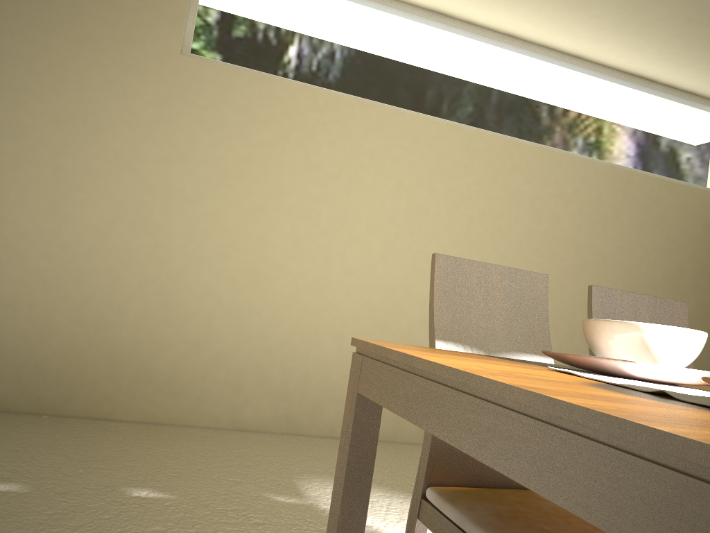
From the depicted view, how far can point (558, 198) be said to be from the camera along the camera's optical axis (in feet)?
14.9

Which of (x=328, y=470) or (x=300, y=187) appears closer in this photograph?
(x=328, y=470)

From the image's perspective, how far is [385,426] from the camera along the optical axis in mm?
4075

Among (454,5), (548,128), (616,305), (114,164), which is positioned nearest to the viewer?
(616,305)

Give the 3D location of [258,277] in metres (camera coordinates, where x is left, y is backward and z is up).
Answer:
(0.60, -3.83, -0.07)

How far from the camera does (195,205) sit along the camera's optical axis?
372 centimetres

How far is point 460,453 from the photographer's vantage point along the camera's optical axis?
1449mm

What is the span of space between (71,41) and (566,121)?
3452 millimetres

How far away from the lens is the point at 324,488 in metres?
2.87

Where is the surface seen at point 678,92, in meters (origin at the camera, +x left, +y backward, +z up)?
(-2.64, -5.02, 1.42)

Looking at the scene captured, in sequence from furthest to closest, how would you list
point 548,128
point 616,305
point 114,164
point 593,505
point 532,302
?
point 548,128 > point 114,164 > point 616,305 > point 532,302 > point 593,505

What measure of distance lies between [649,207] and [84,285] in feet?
13.4

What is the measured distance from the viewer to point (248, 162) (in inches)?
151

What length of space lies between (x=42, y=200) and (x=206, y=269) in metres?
0.98

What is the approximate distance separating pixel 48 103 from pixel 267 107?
49.4 inches

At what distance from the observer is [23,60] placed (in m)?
3.45

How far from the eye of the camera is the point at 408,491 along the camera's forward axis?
119 inches

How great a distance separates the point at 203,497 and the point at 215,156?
2060mm

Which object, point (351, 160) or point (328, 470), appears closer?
point (328, 470)

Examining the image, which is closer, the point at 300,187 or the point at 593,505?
the point at 593,505

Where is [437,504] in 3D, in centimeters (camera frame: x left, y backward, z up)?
(-18, -134, -52)

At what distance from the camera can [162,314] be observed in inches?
144

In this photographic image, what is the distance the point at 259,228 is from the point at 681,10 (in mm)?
2980
